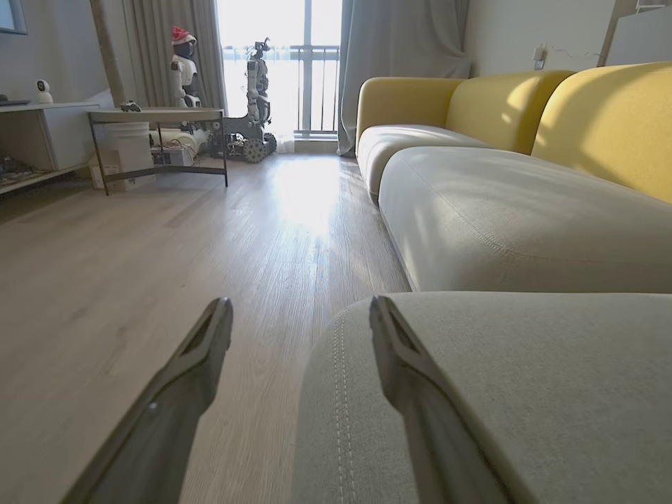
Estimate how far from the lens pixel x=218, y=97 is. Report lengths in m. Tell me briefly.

From where the picture was taken, pixel x=218, y=97 is about 3.17 metres away.

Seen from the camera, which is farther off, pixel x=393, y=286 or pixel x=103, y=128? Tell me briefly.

Of pixel x=393, y=286 and pixel x=103, y=128, the one farther from the camera is pixel x=103, y=128.

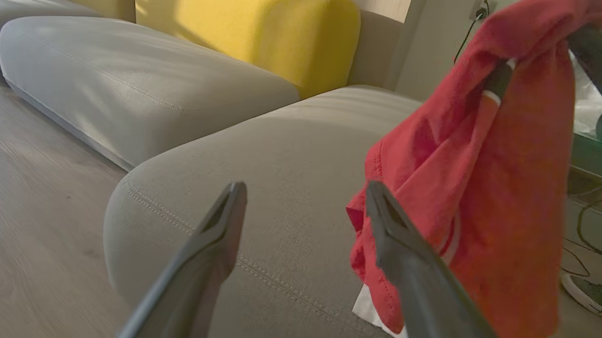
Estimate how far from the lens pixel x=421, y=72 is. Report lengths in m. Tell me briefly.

From where the picture was taken, pixel x=421, y=72 is about 1.40 metres away.

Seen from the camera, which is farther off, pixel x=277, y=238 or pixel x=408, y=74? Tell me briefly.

Of pixel x=277, y=238 and pixel x=408, y=74, the one farther from the camera is pixel x=408, y=74.

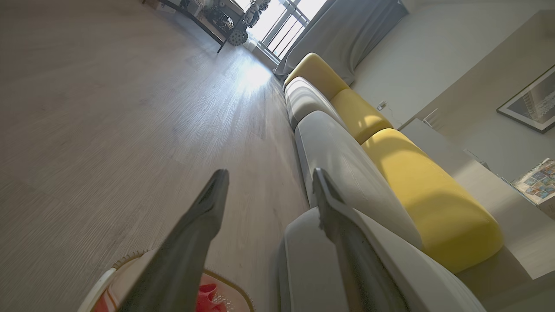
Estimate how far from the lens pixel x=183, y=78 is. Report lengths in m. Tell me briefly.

From where the picture was taken, pixel x=183, y=78 is about 1.25 metres away.

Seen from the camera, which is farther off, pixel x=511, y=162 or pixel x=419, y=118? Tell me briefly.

Of pixel x=511, y=162 and pixel x=419, y=118, the one farther from the camera is pixel x=419, y=118.

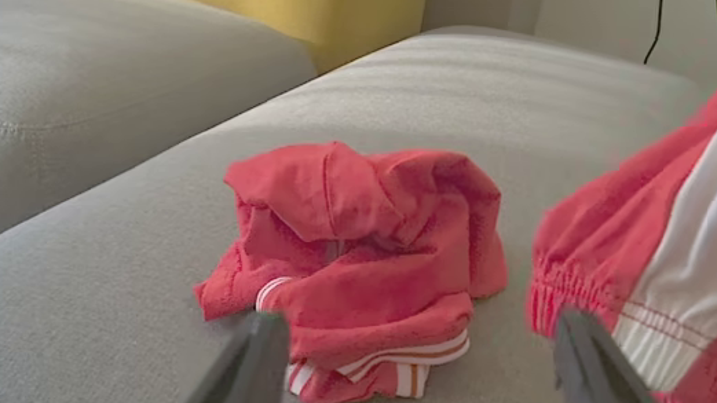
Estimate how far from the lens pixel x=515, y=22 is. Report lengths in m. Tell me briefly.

From where the picture was taken, pixel x=515, y=22 is about 1.28 metres away.

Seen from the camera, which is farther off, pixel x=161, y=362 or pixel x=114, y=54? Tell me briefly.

Of pixel x=161, y=362 and pixel x=114, y=54, the one farther from the camera is pixel x=114, y=54.

